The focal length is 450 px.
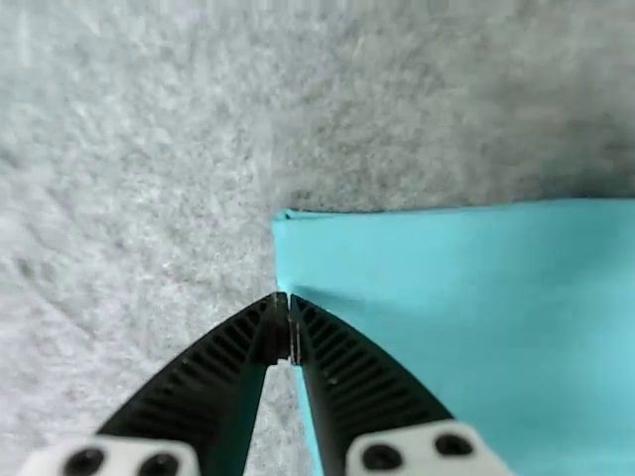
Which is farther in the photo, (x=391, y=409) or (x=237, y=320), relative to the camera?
(x=237, y=320)

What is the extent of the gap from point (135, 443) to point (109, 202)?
0.078 metres

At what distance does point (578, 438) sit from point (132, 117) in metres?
0.168

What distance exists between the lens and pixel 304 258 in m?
0.132

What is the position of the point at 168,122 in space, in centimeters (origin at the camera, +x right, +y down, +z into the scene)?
(-3.7, -2.9, 12.1)

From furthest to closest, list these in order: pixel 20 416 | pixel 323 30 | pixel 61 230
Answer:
pixel 20 416, pixel 61 230, pixel 323 30

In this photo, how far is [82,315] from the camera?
0.493ft

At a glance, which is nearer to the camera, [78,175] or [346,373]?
[346,373]

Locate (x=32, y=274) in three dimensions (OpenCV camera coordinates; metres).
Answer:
(-0.087, 0.013, 0.144)

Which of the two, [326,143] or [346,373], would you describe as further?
[326,143]

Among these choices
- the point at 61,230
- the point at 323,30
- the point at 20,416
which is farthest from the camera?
the point at 20,416

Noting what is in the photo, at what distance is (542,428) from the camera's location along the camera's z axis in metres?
0.145

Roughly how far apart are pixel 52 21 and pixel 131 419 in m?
0.095

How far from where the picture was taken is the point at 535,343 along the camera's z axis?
0.439ft

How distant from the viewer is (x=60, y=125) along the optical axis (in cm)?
12.2

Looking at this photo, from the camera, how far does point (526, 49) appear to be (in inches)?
4.41

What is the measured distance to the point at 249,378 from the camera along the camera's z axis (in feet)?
0.325

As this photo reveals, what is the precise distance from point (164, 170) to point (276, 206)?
33 mm

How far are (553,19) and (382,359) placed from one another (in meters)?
0.090

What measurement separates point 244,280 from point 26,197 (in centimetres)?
6.8

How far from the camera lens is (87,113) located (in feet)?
0.396

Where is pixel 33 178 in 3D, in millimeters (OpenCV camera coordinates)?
(-78, -15, 129)

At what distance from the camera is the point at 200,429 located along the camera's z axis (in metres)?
0.080
